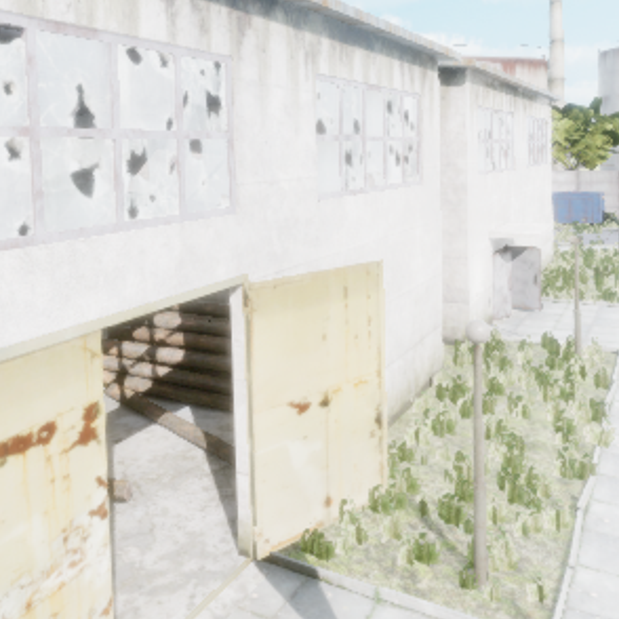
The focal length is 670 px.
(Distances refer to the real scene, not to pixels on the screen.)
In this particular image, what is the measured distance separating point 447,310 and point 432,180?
5172 millimetres

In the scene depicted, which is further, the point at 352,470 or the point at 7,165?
the point at 7,165

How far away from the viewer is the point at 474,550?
974cm

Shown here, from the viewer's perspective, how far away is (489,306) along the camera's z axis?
22.6 meters

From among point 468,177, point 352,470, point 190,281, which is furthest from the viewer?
point 468,177

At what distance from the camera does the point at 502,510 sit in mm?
11219

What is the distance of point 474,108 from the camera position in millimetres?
19783

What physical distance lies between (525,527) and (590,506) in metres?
1.60

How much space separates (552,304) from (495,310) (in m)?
3.82

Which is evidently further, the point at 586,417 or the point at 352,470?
the point at 586,417

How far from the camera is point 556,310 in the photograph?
979 inches

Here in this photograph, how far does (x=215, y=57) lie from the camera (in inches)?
322

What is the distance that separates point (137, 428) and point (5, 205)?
1389 cm

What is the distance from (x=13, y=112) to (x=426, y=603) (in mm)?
21381

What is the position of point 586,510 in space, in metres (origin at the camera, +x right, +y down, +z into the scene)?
(4.23, 2.98, 11.69)

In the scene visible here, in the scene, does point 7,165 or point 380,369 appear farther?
point 7,165

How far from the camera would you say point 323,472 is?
10.6m

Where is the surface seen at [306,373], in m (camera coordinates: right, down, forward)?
(-0.09, 0.86, 10.10)

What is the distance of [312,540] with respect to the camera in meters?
10.2

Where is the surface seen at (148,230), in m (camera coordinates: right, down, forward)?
(-1.80, -0.89, 7.30)

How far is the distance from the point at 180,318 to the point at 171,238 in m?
8.57

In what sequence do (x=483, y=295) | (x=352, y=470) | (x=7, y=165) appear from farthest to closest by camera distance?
(x=7, y=165)
(x=483, y=295)
(x=352, y=470)

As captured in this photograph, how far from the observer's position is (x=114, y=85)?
6.63 metres
